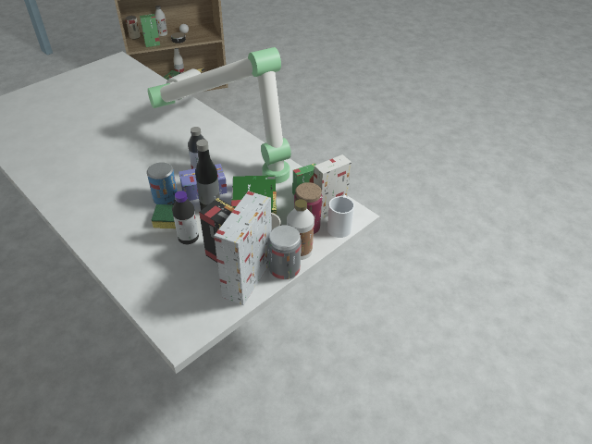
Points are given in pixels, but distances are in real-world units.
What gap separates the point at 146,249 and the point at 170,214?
12.0 centimetres

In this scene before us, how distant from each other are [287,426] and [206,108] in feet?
3.78

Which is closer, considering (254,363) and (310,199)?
(310,199)

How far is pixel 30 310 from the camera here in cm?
207.5

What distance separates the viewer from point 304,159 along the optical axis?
2.82 metres

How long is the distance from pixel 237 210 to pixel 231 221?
0.04 m

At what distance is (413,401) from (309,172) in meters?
0.93

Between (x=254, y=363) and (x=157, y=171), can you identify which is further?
(x=254, y=363)

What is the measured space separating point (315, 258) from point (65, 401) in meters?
1.11

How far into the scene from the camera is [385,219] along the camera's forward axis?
8.179ft

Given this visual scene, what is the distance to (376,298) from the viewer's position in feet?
7.07

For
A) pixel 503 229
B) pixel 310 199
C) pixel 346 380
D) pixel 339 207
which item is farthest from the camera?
pixel 503 229

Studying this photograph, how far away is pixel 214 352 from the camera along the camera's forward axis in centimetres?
195.4

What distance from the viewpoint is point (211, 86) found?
1500mm

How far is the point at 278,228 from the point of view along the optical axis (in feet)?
4.15

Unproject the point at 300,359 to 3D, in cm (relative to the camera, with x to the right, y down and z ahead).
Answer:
(1.5, 51.5, 194.3)

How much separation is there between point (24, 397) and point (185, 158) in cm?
104.0

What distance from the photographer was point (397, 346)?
78.48 inches

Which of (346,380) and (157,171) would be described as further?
(346,380)

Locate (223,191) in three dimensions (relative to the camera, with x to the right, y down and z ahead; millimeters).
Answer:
(-216, -92, 1531)

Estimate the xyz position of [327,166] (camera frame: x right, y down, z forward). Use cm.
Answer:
(8.4, -14.8, 137.1)

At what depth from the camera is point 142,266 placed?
4.362ft

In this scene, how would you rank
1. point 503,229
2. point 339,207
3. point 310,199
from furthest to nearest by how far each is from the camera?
point 503,229 → point 339,207 → point 310,199
